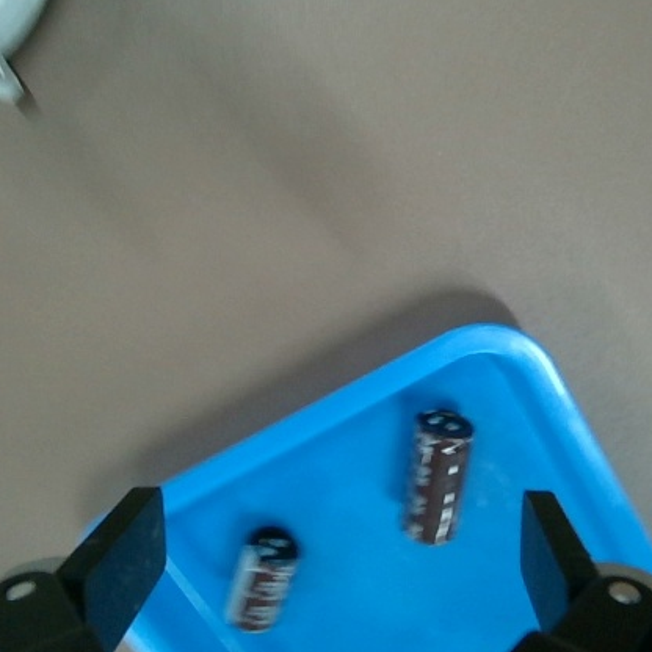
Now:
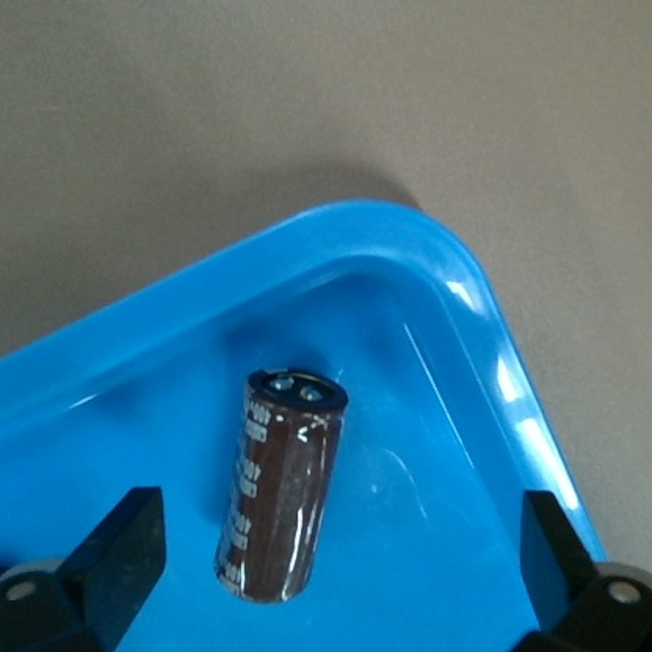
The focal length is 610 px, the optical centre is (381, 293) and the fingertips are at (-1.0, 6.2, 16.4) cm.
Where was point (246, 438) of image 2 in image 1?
[416, 452]
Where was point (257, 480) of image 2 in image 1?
[425, 476]
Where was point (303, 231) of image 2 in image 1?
[447, 342]
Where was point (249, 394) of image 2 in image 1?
[418, 428]
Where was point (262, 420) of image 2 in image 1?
[427, 443]
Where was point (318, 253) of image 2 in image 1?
[455, 353]
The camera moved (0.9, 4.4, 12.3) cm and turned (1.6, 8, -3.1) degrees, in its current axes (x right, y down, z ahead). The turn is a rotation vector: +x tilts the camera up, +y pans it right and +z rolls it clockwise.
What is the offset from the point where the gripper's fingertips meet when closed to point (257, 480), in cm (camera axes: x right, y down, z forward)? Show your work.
In image 1: (425, 476)
Lens distortion: small
Corrected for the turn = (425, 476) rotated by (-1.6, -8, 3.1) degrees = (329, 495)
Shift in x = 329 - 257 = 72 px
Pixels from centre = 329 - 381 = -52 px
Depth = (focal length · move right - pixels from centre · move ahead) / shift = (610 · 0.9 - (-52) · 12.3) / 72 = (549 - (-639.6)) / 72 = 1188.6 / 72 = 16.5 cm
Right of the camera = (x - centre x) · depth / focal length = (257 - 381) · 16.5 / 610 = -3.4 cm
Down from the camera = (y - centre y) · depth / focal length = (480 - 293) · 16.5 / 610 = 5.1 cm
From the fingertips = (right, down, depth) - fingertips = (-3.4, 5.1, 16.5) - (-1.0, 6.2, 16.4) = (-2.4, -1.1, 0.1) cm
Between the fingers? maybe
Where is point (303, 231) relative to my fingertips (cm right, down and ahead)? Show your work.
In image 1: (447, 342)
Lens distortion: small
Corrected for the turn = (447, 342) rotated by (-1.6, -8, 3.1) degrees = (358, 360)
Shift in y = 360 - 231 = 129 px
Pixels from centre = 360 - 293 = 67 px
Depth = (focal length · move down - pixels from centre · move ahead) / shift = (610 · 4.4 - 67 · 12.3) / 129 = (2684 - 824.1) / 129 = 1859.9 / 129 = 14.4 cm
Right of the camera = (x - centre x) · depth / focal length = (303 - 381) · 14.4 / 610 = -1.8 cm
Down from the camera = (y - centre y) · depth / focal length = (231 - 293) · 14.4 / 610 = -1.5 cm
From the fingertips = (right, down, depth) - fingertips = (-1.8, -1.5, 14.4) - (-1.0, 6.2, 16.4) = (-0.8, -7.7, -2.0) cm
Between the fingers? no
